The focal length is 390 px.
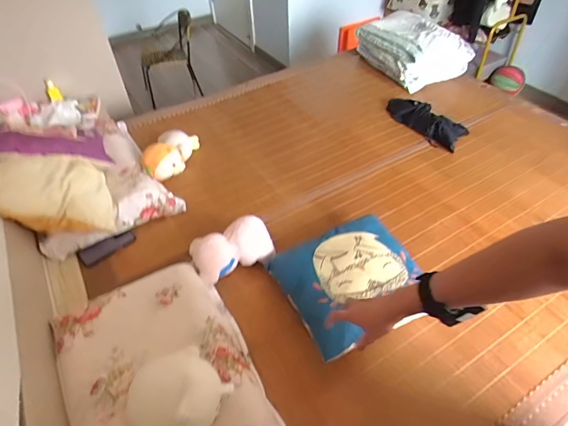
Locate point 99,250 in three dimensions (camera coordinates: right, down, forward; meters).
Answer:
(-0.569, 0.116, 1.187)

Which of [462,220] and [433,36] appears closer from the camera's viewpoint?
[462,220]

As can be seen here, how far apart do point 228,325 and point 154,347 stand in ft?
0.584

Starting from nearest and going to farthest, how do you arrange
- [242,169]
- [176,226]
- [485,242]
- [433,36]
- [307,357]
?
[307,357] → [485,242] → [176,226] → [242,169] → [433,36]

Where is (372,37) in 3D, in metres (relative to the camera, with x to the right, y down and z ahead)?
(0.397, -0.790, 1.758)

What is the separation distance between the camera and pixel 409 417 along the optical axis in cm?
81.6

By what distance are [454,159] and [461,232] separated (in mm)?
327

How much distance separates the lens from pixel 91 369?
0.828m

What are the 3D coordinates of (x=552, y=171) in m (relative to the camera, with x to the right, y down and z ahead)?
(0.886, -0.136, 1.274)

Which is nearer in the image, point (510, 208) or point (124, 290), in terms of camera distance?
point (124, 290)

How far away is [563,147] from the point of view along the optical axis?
4.497 ft

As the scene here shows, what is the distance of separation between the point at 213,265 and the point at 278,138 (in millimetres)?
690

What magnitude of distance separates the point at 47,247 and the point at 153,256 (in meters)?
0.299

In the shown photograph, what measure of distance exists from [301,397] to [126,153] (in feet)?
3.731

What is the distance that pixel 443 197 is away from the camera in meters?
1.243

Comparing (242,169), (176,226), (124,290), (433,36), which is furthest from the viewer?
(433,36)

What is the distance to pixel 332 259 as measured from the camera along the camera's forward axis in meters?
0.984

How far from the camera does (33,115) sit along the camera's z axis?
1.857 meters

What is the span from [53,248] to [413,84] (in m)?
1.454

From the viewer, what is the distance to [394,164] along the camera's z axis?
1.389m

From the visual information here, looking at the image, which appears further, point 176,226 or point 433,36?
point 433,36

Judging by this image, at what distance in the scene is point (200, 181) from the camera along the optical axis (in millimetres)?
1388

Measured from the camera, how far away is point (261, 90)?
1.789 meters
